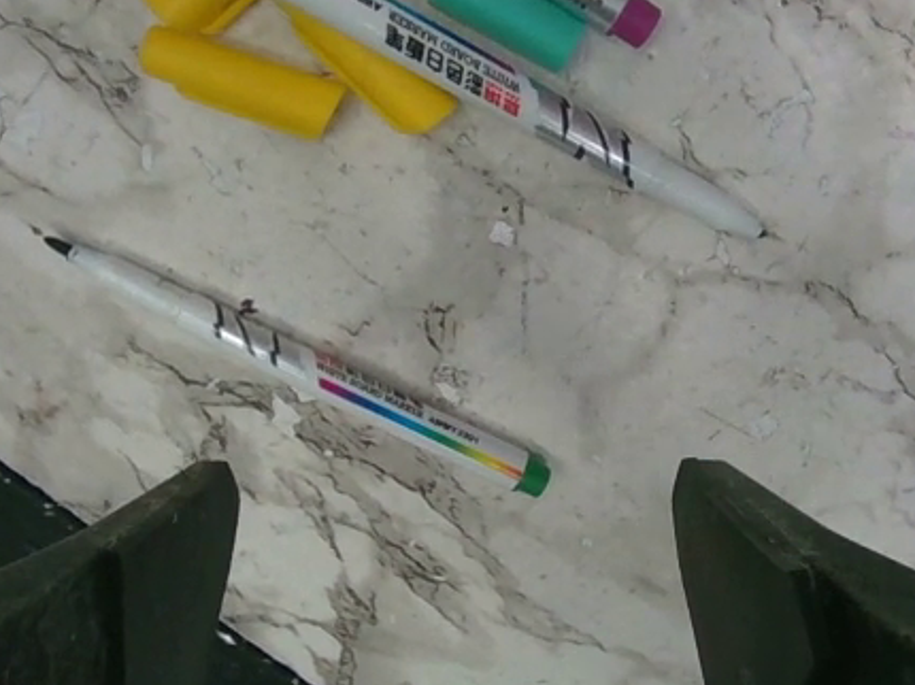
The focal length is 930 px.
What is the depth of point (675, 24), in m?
0.187
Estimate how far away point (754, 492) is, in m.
0.124
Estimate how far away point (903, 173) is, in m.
0.198
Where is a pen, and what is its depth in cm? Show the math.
Location: (211, 322)
Edge pixels: (47, 245), (547, 482)
Span in the image = sqrt((547 - 47)^2 + (482 - 245)^2) = 553 px
True span: about 13.4 cm
Distance = focal length * true span / span in the image = 930 * 13.4 / 553 = 22.5 cm
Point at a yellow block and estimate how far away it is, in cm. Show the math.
Location: (288, 98)
Edge pixels: (142, 50), (334, 113)
Span in the image = sqrt((334 - 142)^2 + (113 - 50)^2) = 202 px
True span: about 4.1 cm
Distance = focal length * true span / span in the image = 930 * 4.1 / 202 = 18.9 cm
